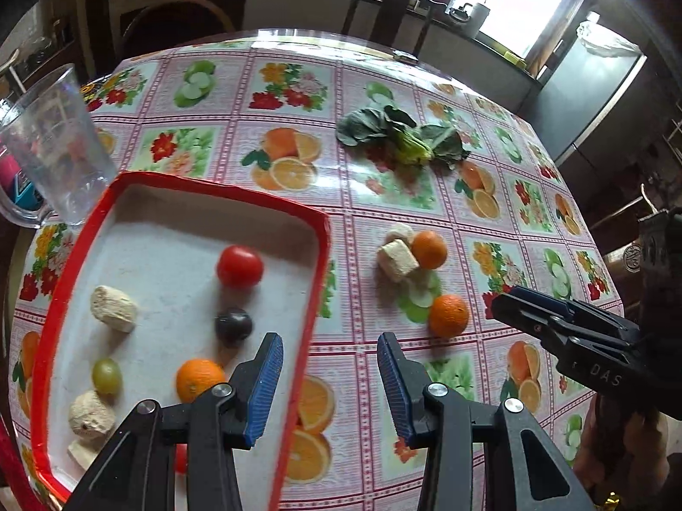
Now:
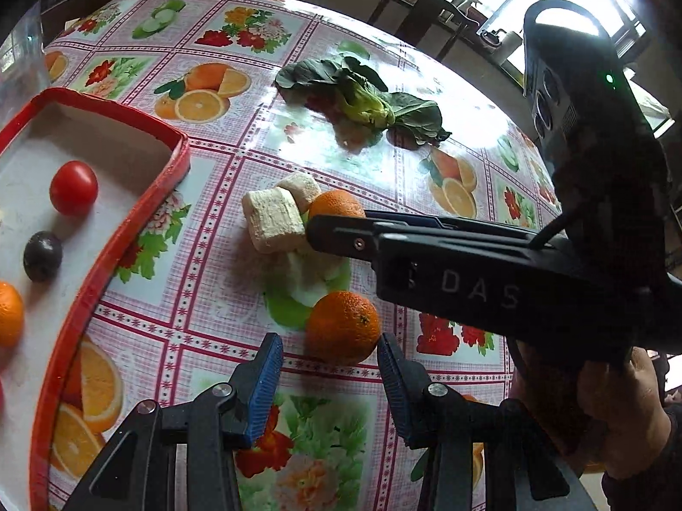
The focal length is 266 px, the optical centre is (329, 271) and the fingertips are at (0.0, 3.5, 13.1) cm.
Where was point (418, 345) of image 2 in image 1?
[486, 315]
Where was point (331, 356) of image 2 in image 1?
[445, 334]
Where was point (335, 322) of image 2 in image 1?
[444, 315]
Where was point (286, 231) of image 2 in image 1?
[412, 268]
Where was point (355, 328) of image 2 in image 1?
[456, 315]
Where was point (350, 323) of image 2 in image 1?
[453, 314]
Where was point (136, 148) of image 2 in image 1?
[263, 222]
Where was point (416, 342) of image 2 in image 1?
[484, 313]
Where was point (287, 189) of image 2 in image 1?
[399, 238]
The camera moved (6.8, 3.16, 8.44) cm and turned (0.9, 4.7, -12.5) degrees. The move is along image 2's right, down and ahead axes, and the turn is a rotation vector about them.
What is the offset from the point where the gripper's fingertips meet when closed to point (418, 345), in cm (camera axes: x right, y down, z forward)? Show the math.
In image 1: (486, 315)
Lens distortion: too large to triangulate
Depth by eye ≈ 16.0 cm
Right of the camera ≈ 5.7 cm
Down from the camera ≈ 4.8 cm
Offset = (right, down, depth) - fingertips = (5.7, 4.8, 16.0) - (0.0, 3.5, 13.1) = (5.7, 1.3, 2.9) cm
Would the fingertips close on that exact spot? no
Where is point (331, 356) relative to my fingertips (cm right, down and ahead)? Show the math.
In image 1: (445, 334)
Lens distortion: too large to triangulate
Depth by eye ≈ 12.3 cm
Right of the camera ≈ 0.1 cm
Down from the camera ≈ 4.1 cm
Offset = (right, down, depth) - fingertips = (0.1, 4.1, 12.3) - (0.0, 3.5, 13.1) = (0.1, 0.6, -0.8) cm
Would the fingertips close on that exact spot? yes
